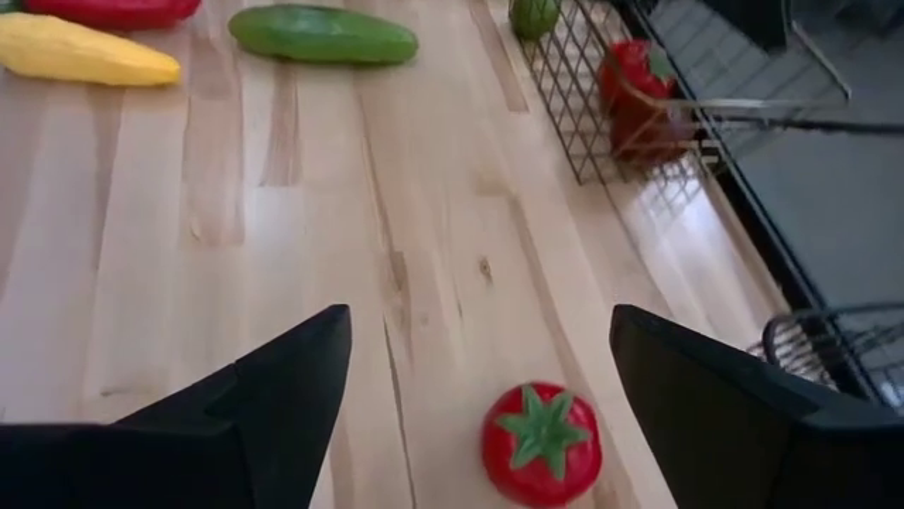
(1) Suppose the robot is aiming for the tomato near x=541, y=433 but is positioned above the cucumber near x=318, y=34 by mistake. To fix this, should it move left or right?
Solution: Right.
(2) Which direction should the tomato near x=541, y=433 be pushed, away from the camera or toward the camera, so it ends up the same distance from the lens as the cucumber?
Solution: Away from the camera.
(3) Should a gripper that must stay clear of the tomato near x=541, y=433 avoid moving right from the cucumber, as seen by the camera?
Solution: Yes.
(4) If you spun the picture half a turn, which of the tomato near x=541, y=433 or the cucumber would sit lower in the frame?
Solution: The cucumber.
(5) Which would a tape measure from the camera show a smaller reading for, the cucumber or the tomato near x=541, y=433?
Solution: The tomato.
